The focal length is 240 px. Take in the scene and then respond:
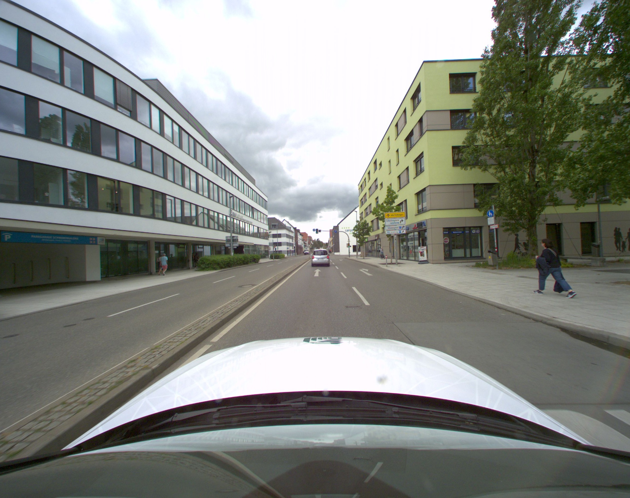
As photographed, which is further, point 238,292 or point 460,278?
point 460,278

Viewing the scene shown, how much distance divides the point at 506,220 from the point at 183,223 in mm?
28486

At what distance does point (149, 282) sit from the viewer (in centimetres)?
1426

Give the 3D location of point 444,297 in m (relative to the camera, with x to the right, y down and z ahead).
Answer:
(3.85, 1.53, 7.26)

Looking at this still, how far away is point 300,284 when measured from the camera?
411 inches

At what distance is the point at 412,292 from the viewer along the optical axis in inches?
328

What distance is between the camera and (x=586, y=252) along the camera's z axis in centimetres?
1851

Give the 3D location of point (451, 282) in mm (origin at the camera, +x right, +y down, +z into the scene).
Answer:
(5669, 1467, 10124)

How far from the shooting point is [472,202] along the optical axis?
18.4 metres

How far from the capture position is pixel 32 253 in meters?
15.4

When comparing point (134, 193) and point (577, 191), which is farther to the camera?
point (134, 193)

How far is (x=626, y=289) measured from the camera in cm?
704

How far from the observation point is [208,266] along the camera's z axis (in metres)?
21.6

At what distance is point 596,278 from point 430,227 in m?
9.53

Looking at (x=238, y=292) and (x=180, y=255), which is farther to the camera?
(x=180, y=255)

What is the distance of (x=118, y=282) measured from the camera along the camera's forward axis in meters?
14.5

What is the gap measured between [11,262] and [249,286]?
17.9 m

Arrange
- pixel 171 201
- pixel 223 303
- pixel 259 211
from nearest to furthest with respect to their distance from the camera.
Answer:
pixel 223 303 < pixel 171 201 < pixel 259 211

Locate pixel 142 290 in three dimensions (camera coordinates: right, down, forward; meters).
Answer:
(-8.46, 2.01, 11.30)

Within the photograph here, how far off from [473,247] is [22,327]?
27.0 metres

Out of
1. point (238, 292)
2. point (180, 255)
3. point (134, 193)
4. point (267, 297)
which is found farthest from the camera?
point (180, 255)

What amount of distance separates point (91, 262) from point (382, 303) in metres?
18.7

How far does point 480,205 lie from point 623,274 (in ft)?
25.4
